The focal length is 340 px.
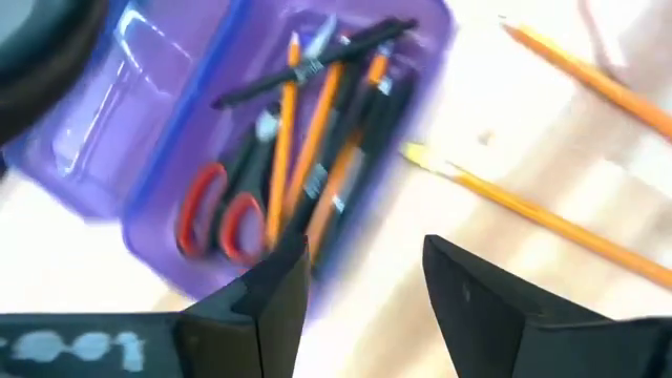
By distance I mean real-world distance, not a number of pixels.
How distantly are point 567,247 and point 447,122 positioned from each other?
95 millimetres

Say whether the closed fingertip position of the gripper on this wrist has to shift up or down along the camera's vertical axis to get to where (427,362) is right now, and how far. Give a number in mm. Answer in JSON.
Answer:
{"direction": "down", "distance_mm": 77}

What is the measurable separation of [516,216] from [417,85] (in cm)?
9.7

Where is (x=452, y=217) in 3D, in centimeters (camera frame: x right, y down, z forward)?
(6.6, 1.5, 19.8)

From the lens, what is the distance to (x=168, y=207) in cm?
23.3

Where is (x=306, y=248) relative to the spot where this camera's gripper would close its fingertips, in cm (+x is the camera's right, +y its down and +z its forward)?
(-1.9, -0.3, -1.3)

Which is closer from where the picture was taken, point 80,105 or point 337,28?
point 337,28

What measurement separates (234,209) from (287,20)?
0.464 ft

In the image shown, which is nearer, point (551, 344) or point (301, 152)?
point (551, 344)

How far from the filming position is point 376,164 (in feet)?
0.679

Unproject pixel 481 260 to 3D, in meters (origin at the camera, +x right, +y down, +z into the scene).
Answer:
(0.036, 0.017, 0.085)

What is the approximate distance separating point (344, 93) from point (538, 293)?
166mm

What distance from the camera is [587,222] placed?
0.179m

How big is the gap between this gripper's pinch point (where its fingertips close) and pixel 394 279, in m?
0.100

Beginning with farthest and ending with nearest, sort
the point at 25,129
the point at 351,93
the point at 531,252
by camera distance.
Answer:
the point at 25,129
the point at 351,93
the point at 531,252

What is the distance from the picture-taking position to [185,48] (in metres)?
0.270

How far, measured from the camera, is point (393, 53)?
0.706 feet

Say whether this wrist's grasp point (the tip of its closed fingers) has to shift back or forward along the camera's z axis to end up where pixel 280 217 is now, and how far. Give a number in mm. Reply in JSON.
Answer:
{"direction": "forward", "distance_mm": 98}

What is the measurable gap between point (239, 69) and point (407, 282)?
18.1 centimetres

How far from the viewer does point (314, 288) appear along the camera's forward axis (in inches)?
8.27

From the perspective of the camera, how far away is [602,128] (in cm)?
18.3

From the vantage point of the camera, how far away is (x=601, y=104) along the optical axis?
0.608 ft

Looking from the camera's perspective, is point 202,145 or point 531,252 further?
point 202,145

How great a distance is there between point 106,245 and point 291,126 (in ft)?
0.580

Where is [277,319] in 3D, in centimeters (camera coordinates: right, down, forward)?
(-1.3, 2.6, 7.0)

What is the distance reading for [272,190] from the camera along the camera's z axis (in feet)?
0.696

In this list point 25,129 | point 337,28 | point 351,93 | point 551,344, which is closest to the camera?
point 551,344
